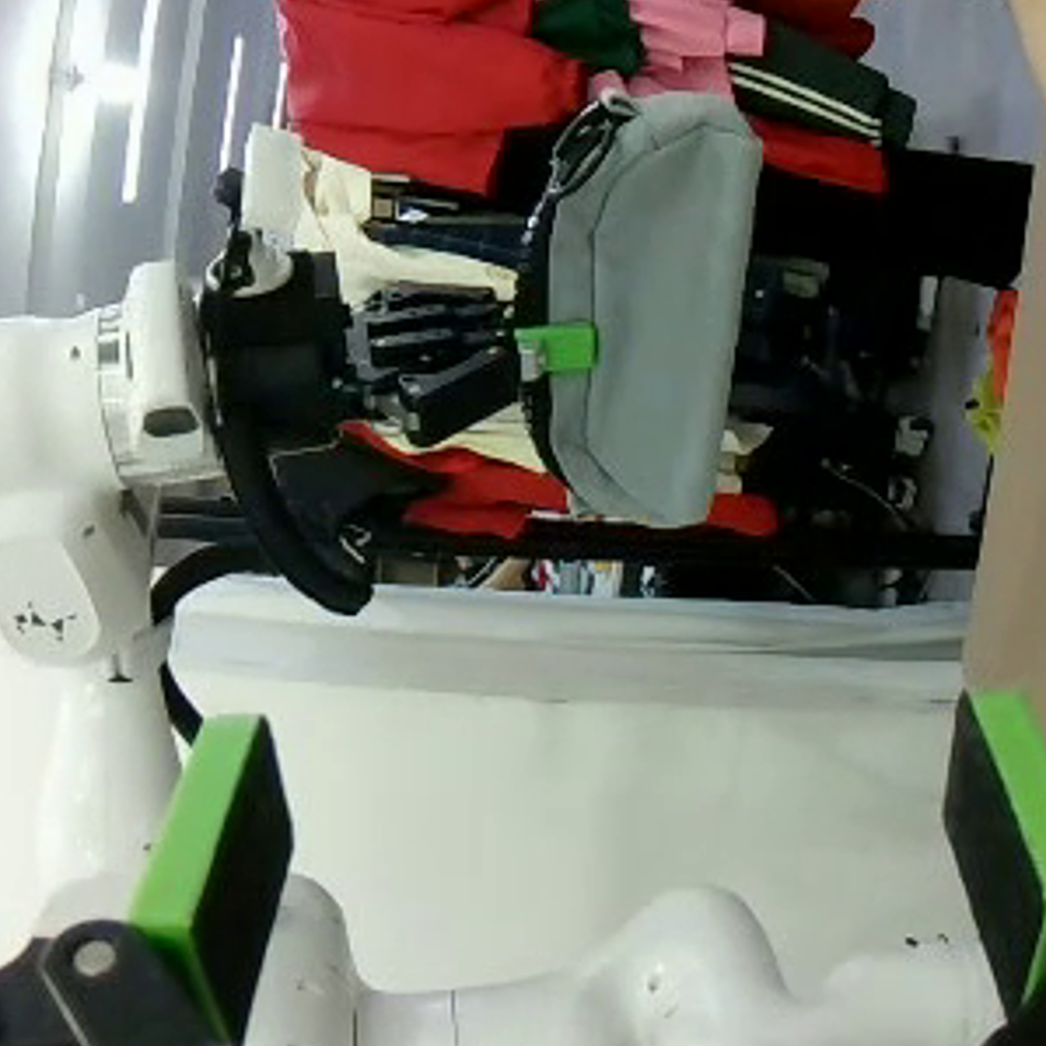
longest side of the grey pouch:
20.9 centimeters.
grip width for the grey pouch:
10.3 centimeters.
